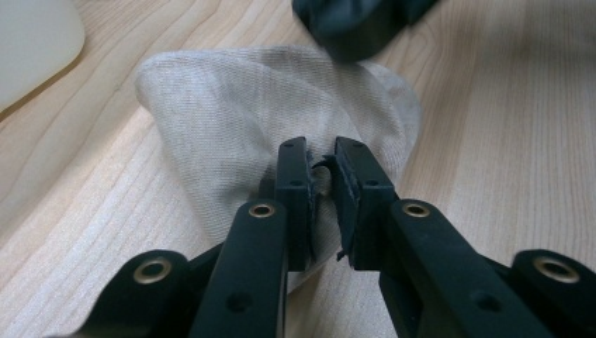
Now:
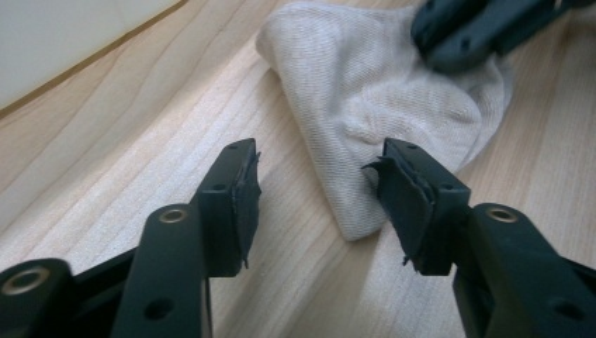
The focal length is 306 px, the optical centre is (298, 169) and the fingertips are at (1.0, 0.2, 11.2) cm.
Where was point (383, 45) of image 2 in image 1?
[270, 91]
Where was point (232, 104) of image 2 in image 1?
[128, 174]
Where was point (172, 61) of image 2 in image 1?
[60, 133]
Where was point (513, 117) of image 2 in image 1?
[433, 122]
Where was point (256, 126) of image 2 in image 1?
[154, 194]
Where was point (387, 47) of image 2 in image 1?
[274, 91]
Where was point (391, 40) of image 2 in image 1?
[278, 83]
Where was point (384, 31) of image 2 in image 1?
[269, 75]
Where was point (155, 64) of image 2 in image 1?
[41, 139]
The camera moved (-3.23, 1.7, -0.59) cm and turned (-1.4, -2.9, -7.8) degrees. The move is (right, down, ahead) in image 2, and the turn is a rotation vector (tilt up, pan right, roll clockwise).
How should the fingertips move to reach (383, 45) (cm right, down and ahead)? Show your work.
Match in image 1: (270, 91)
Lens distortion: small
Without the rotation = (270, 91) rotated by (1.4, 2.9, 7.8) degrees = (297, 81)
Shift in x = 297 - 383 = -86 px
Pixels from centre = 297 - 298 = -1 px
Depth = (focal length · move right - pixels from centre · move ahead) / shift = (306 · (-3.23) - (-1) · (-0.59)) / (-86) = (-988.38 - 0.59) / (-86) = -988.97 / (-86) = 11.5 cm
Right of the camera = (x - centre x) · depth / focal length = (383 - 298) · 11.5 / 306 = 3.2 cm
Down from the camera = (y - centre y) · depth / focal length = (45 - 169) · 11.5 / 306 = -4.7 cm
Offset = (right, down, depth) - fingertips = (3.2, -4.7, 11.5) - (1.0, 0.2, 11.2) = (2.2, -4.9, 0.3) cm
Between the fingers? no
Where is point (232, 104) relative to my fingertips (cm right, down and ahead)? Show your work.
Match in image 1: (128, 174)
Lens distortion: small
Without the rotation = (128, 174) rotated by (1.4, 2.9, 7.8) degrees = (149, 145)
Shift in x = 149 - 232 = -83 px
Pixels from centre = 149 - 298 = -149 px
Depth = (focal length · move right - pixels from centre · move ahead) / shift = (306 · (-3.23) - (-149) · (-0.59)) / (-83) = (-988.38 - 87.91) / (-83) = -1076.29 / (-83) = 13.0 cm
Right of the camera = (x - centre x) · depth / focal length = (232 - 298) · 13.0 / 306 = -2.8 cm
Down from the camera = (y - centre y) · depth / focal length = (104 - 169) · 13.0 / 306 = -2.8 cm
Offset = (right, down, depth) - fingertips = (-2.8, -2.8, 13.0) - (1.0, 0.2, 11.2) = (-3.8, -3.0, 1.8) cm
Between the fingers? no
